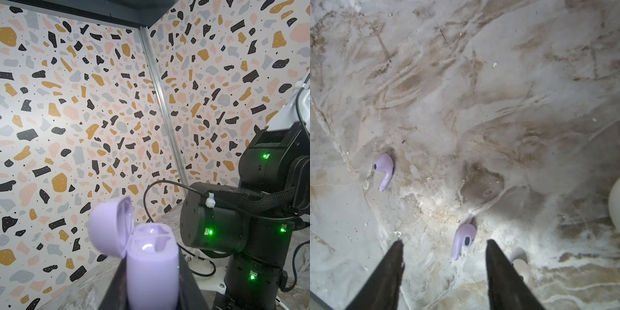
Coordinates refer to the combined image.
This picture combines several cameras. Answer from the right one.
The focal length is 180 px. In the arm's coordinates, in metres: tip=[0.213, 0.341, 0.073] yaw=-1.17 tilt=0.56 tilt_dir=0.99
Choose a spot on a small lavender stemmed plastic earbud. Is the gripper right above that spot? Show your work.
Small lavender stemmed plastic earbud: at (464, 239)
Where the gripper would land: (465, 212)
Error right in the picture ≈ -0.001 m
Error up in the picture ≈ -0.019 m
Picture right, in the arm's axes = (cos(yaw), sin(yaw)) = (cos(-1.17), sin(-1.17)) = (0.390, -0.921)
Picture up, in the arm's axes = (-sin(yaw), cos(yaw)) = (0.921, 0.390)
Move = error right × picture right + error up × picture up = -0.001 × (0.390, -0.921) + (-0.019) × (0.921, 0.390) = (-0.018, -0.006) m
New position = tip + move = (0.213, 0.341) + (-0.018, -0.006) = (0.195, 0.335) m
Distance to move = √((-0.018)² + (-0.006)²) = 0.019 m
Lined up (within 0.02 m)? 0.019 < 0.02, so yes
